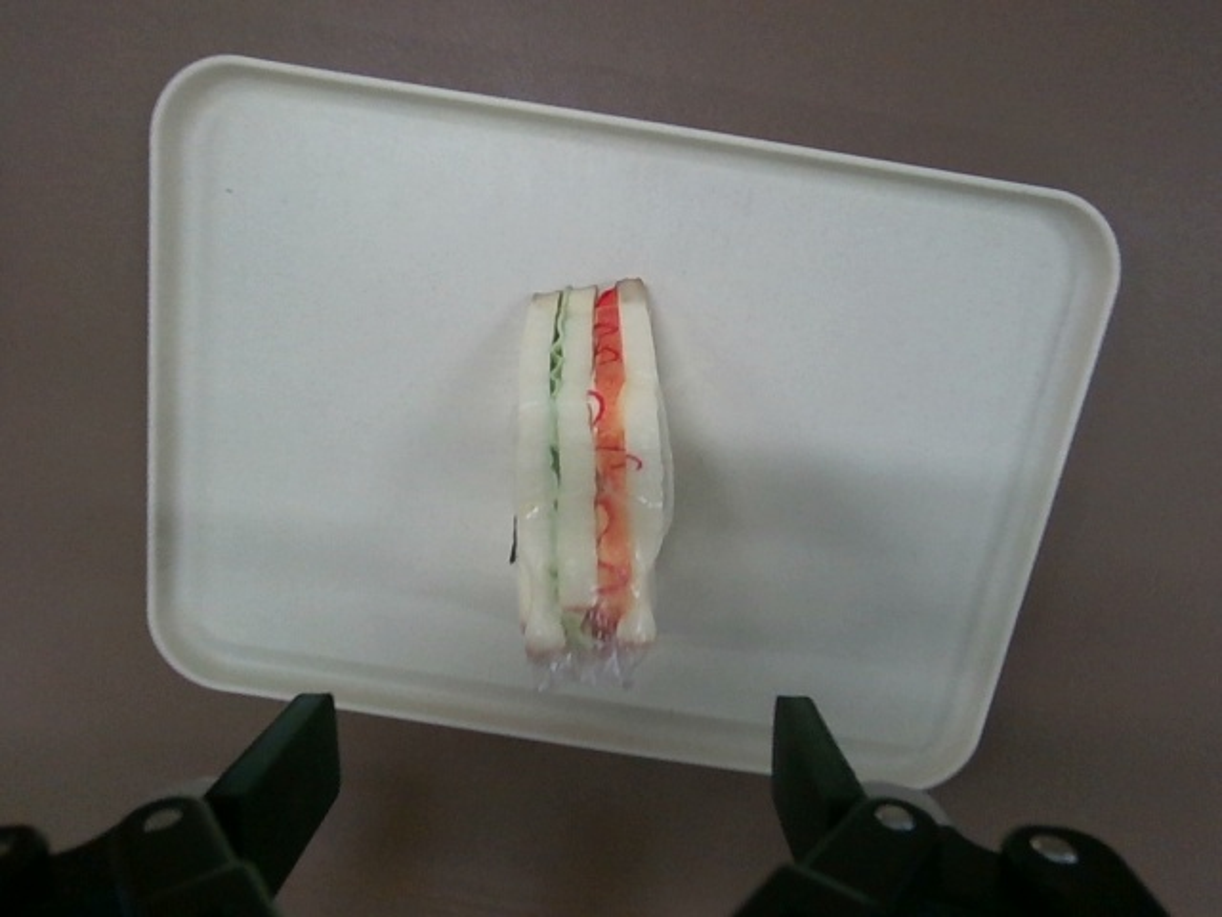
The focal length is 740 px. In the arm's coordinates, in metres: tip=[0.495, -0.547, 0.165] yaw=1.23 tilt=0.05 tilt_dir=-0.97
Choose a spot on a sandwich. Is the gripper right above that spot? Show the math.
Sandwich: at (587, 467)
Where the gripper would land: (581, 597)
Error right in the picture ≈ 0.001 m
Error up in the picture ≈ 0.034 m
Picture right, in the arm's axes = (cos(yaw), sin(yaw)) = (cos(1.23), sin(1.23)) = (0.334, 0.942)
Picture up, in the arm's axes = (-sin(yaw), cos(yaw)) = (-0.942, 0.334)
Move = error right * picture right + error up * picture up = 0.001 * (0.334, 0.942) + 0.034 * (-0.942, 0.334) = (-0.032, 0.012) m
Goal = tip + move = (0.495, -0.547) + (-0.032, 0.012) = (0.463, -0.535) m
Distance to move = sqrt((-0.032)^2 + 0.012^2) = 0.034 m
Lined up (within 0.02 m)? 0.034 >= 0.02, so no
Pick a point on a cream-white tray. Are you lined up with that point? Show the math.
Cream-white tray: at (289, 289)
Where the gripper would land: (581, 597)
Error right in the picture ≈ -0.125 m
Error up in the picture ≈ 0.096 m
Picture right, in the arm's axes = (cos(yaw), sin(yaw)) = (cos(1.23), sin(1.23)) = (0.334, 0.942)
Picture up, in the arm's axes = (-sin(yaw), cos(yaw)) = (-0.942, 0.334)
Move = error right * picture right + error up * picture up = -0.125 * (0.334, 0.942) + 0.096 * (-0.942, 0.334) = (-0.132, -0.086) m
Goal = tip + move = (0.495, -0.547) + (-0.132, -0.086) = (0.363, -0.633) m
Distance to move = sqrt((-0.132)^2 + (-0.086)^2) = 0.158 m
Lined up (within 0.02 m)? 0.158 >= 0.02, so no
